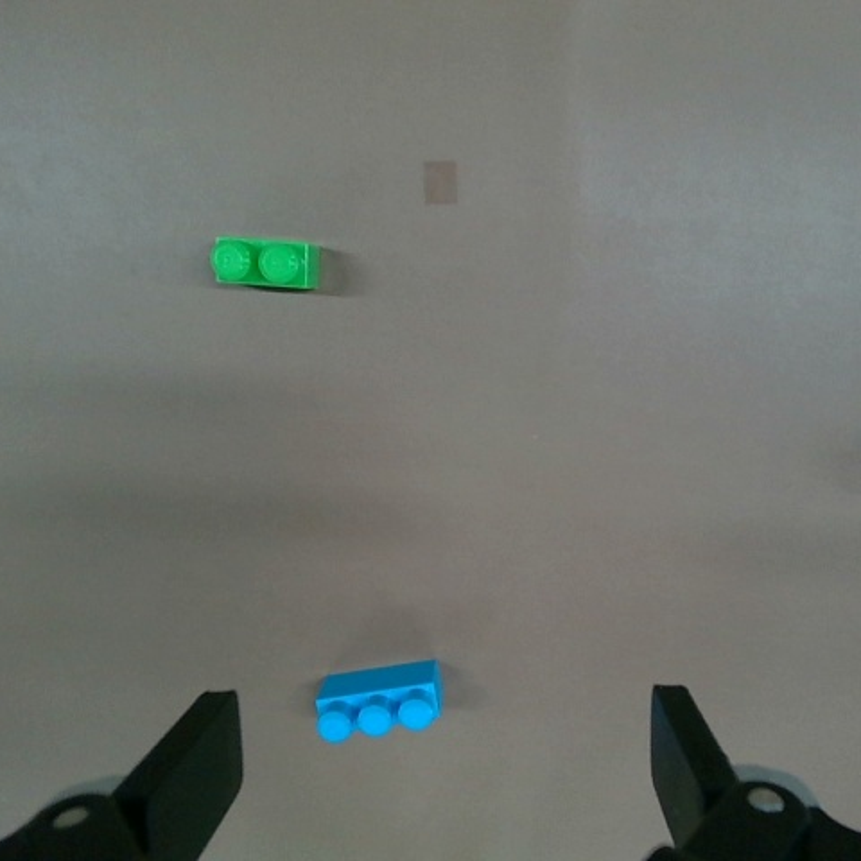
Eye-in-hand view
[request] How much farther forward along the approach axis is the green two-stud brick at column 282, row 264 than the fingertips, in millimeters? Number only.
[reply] 318
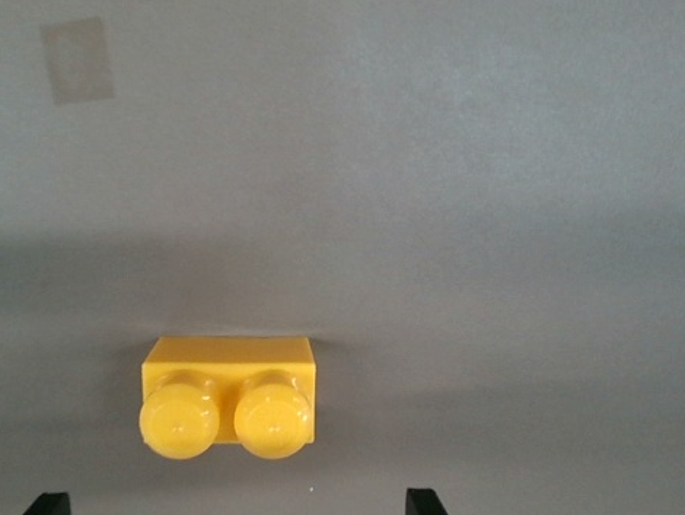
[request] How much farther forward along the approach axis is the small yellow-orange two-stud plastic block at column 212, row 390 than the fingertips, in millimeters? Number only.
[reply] 34
